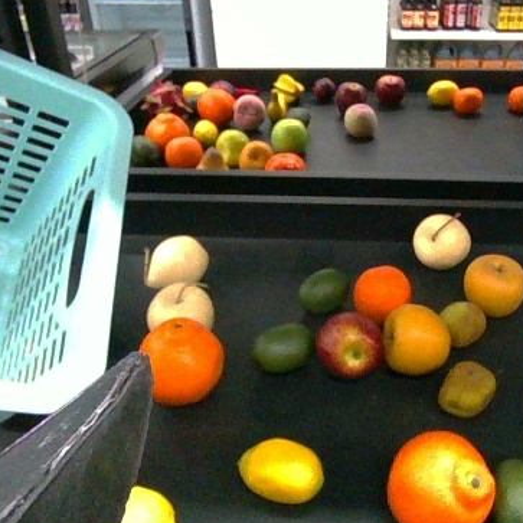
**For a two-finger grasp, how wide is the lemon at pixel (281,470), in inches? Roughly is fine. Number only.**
3

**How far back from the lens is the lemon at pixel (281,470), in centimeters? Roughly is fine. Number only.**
56

